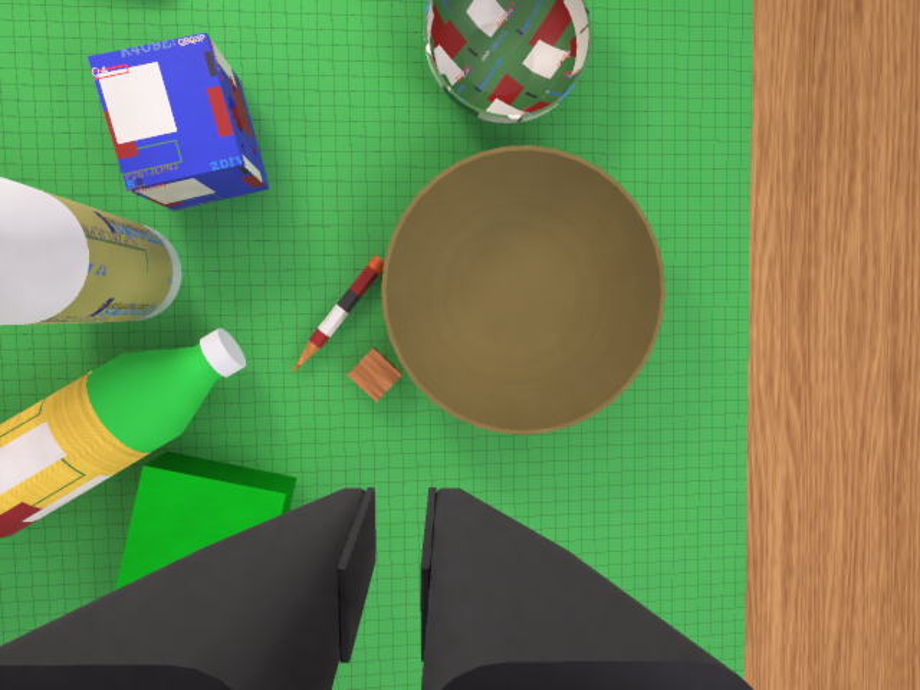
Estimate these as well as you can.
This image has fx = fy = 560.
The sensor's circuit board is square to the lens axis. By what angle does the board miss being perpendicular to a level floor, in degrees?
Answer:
approximately 84°
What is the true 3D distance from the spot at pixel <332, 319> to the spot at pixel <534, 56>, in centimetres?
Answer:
approximately 24 centimeters
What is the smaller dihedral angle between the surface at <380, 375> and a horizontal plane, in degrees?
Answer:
approximately 0°
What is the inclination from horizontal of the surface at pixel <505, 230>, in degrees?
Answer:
approximately 6°
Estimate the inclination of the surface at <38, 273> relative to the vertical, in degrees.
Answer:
approximately 29°
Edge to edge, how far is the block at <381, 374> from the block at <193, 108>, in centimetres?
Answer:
approximately 13 centimeters
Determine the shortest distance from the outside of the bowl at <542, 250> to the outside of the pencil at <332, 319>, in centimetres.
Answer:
approximately 2 centimeters
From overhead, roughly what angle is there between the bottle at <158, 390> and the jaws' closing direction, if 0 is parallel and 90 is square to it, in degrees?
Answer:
approximately 31°
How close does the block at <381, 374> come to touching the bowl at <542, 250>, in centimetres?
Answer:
approximately 2 centimeters
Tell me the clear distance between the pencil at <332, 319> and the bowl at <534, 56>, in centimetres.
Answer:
approximately 12 centimeters
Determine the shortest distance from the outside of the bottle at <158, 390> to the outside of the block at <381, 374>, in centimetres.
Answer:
approximately 7 centimeters
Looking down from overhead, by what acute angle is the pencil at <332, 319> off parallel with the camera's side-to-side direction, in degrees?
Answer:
approximately 52°
